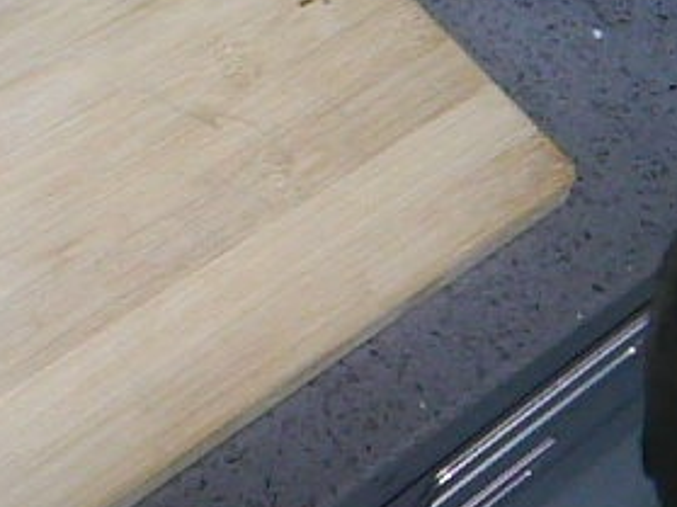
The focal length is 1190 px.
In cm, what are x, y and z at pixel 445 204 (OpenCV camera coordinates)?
(2.8, -1.3, 31.5)

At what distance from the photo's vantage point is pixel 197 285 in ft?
0.981

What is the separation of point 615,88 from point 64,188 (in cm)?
16.4

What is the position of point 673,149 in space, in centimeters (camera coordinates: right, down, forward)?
(9.6, -3.0, 34.9)

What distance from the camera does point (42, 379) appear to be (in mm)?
284

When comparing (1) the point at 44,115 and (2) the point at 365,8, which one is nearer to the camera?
(1) the point at 44,115

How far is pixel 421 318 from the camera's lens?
0.318 m

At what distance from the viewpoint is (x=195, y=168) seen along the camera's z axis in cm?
31.2

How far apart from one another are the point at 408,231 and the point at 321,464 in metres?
0.062

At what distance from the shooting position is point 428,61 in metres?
0.334

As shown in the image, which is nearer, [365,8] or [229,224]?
[229,224]

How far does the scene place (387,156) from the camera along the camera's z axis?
0.320 meters

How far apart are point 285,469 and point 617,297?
0.101 m

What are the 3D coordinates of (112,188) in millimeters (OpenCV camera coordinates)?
(-59, -17, 307)

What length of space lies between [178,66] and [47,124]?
4.0cm

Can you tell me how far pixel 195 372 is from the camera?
0.951ft

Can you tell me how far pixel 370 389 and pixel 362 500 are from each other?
0.089ft

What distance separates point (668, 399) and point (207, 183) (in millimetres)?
216

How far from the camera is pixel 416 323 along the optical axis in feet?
1.040

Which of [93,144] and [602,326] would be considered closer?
[93,144]

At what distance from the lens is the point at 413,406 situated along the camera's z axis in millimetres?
307
